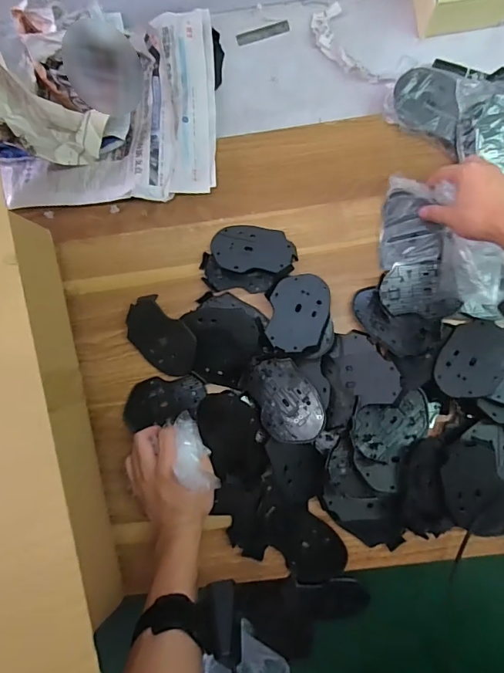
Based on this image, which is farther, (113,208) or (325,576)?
(113,208)

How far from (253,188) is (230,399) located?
0.962ft

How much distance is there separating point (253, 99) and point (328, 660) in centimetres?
80.1

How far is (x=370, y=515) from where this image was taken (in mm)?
547

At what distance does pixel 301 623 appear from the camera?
57.7 cm

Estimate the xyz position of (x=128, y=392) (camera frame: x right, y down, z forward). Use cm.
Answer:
(-17.1, 7.7, 59.7)

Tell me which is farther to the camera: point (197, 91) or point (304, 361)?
point (197, 91)

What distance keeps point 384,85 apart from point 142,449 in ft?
2.004

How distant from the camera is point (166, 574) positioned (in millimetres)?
475

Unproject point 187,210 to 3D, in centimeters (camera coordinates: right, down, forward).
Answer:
(-9.1, -17.7, 60.9)

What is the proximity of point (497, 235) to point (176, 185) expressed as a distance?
1.315 ft

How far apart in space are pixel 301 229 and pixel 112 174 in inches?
10.87

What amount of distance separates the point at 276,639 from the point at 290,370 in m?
0.364

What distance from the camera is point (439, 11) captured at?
1.938ft

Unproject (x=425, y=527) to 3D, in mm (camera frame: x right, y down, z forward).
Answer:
(212, 234, 531)

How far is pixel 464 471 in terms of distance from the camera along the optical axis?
1.715 feet

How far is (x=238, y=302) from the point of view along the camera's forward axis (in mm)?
592

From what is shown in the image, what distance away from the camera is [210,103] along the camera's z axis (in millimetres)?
612

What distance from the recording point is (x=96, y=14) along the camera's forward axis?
0.576m

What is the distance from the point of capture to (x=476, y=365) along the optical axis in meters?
0.537

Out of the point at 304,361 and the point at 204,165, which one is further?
the point at 204,165
